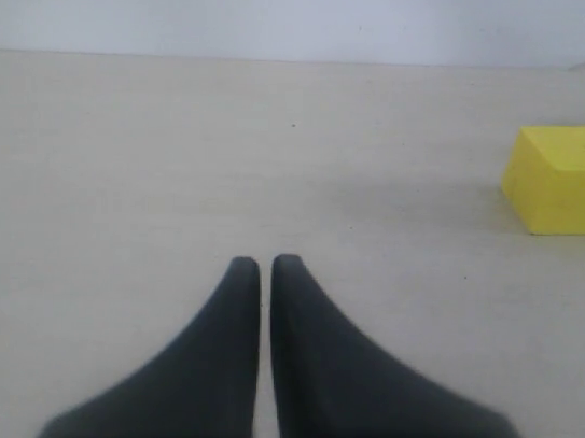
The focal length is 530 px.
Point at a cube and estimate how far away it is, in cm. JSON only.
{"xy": [559, 172], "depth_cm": 36.7}
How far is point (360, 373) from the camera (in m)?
0.069
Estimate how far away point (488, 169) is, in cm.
47.8
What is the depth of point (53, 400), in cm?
27.6
